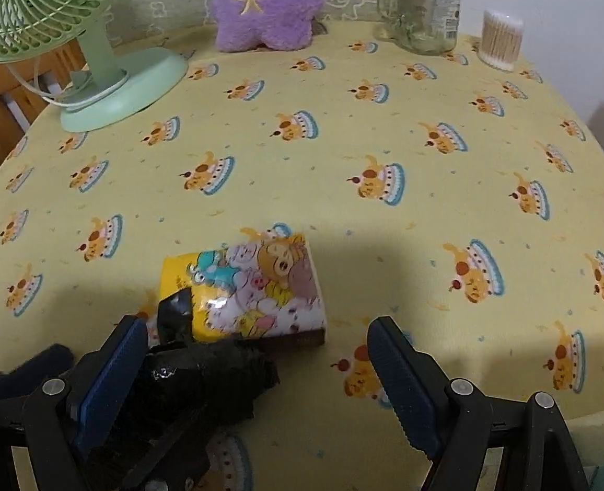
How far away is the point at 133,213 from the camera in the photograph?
0.651 ft

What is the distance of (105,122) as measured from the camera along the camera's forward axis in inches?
10.67

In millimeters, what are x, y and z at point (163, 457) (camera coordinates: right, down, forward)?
(-40, 67, 78)

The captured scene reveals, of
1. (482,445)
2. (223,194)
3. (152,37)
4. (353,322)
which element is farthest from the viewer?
(152,37)

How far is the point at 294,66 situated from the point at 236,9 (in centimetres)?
10.2

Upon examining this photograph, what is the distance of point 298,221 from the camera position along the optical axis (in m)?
0.187

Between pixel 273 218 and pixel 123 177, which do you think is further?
pixel 123 177

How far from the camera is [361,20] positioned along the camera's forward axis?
1.256 ft

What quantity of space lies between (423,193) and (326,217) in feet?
0.219

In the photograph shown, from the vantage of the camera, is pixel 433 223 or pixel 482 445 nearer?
pixel 482 445

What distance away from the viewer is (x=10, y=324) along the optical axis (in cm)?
14.9

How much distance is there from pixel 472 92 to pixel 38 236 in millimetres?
416

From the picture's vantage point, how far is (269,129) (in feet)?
0.781

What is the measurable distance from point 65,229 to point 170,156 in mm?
102

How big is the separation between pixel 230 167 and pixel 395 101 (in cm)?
15.7

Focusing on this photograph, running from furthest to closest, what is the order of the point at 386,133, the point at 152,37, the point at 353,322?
1. the point at 152,37
2. the point at 386,133
3. the point at 353,322

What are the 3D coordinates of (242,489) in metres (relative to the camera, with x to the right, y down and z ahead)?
(-0.021, 0.106, 0.109)

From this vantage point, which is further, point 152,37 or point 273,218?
point 152,37

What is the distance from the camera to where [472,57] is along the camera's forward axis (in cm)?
31.9

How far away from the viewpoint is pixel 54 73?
15.45 inches

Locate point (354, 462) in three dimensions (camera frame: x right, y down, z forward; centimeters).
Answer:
(2.6, 9.3, 11.5)

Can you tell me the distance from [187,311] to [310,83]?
0.239 m

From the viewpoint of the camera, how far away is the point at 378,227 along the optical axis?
18.2cm
